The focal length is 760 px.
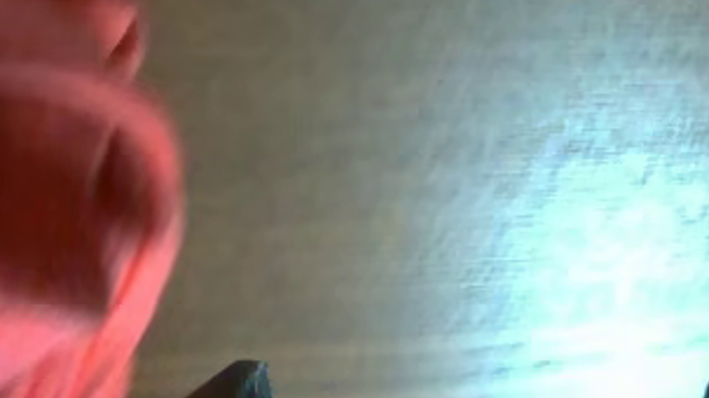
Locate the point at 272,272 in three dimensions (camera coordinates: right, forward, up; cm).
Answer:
(-1.9, 19.7, -1.8)

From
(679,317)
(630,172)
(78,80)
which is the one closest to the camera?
(78,80)

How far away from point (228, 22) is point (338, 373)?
10.4cm

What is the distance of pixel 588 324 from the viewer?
0.217 metres

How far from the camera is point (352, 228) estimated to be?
191 millimetres

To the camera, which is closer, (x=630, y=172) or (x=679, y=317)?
(x=630, y=172)

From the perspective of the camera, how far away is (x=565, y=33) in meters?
0.165

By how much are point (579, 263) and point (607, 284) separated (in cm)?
1.3

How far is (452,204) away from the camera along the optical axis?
189mm

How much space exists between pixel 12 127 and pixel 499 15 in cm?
9.6

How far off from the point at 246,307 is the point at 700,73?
0.128 metres

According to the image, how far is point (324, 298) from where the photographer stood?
7.98 inches

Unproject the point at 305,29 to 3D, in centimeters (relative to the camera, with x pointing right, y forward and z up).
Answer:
(-1.0, 16.2, 3.6)

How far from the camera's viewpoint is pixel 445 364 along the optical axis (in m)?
0.220

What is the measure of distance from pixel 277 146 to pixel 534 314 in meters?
0.089

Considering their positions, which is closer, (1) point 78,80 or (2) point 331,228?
(1) point 78,80

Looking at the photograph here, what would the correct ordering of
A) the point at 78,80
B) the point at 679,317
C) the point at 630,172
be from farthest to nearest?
the point at 679,317, the point at 630,172, the point at 78,80

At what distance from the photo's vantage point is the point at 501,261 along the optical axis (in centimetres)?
20.1

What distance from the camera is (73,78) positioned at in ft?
0.443

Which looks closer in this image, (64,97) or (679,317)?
(64,97)

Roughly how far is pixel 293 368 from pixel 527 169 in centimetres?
8.4

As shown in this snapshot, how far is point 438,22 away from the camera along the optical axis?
162 millimetres

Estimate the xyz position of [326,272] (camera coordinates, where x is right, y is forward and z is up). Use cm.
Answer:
(-0.6, 19.8, -1.8)
